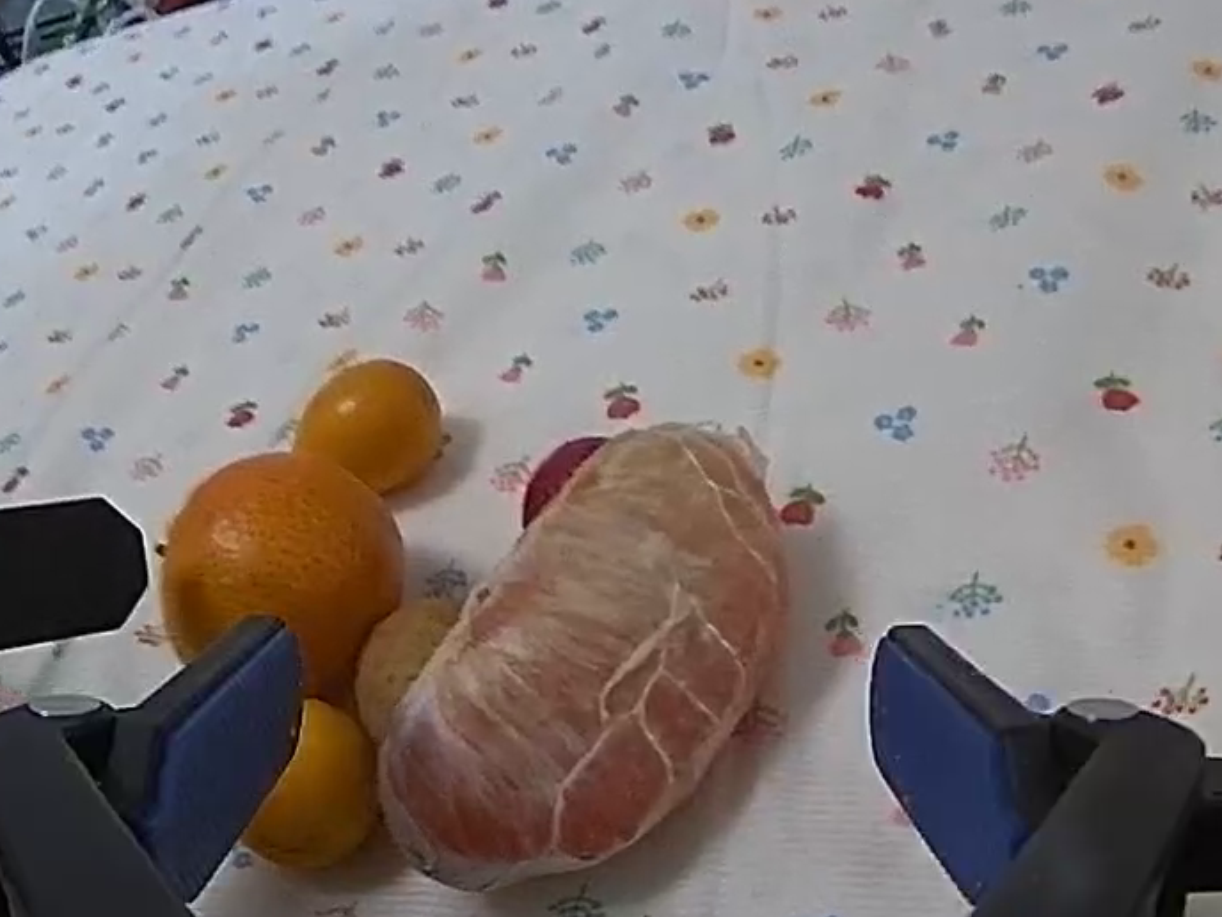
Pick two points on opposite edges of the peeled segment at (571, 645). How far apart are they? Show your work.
True span: about 3.8 cm
Opposite edges: (484, 585), (720, 748)
Span in pixels = sqrt((720 - 484)^2 + (748 - 585)^2) = 287 px
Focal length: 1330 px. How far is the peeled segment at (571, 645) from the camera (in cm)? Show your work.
Depth = focal length * true span / span in pixels = 1330 * 3.8 / 287 = 17.6 cm
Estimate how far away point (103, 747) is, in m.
0.094
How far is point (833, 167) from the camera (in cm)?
27.4
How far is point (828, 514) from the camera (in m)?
0.205
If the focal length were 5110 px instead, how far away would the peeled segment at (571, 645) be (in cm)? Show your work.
Depth = focal length * true span / span in pixels = 5110 * 3.8 / 287 = 67.7 cm
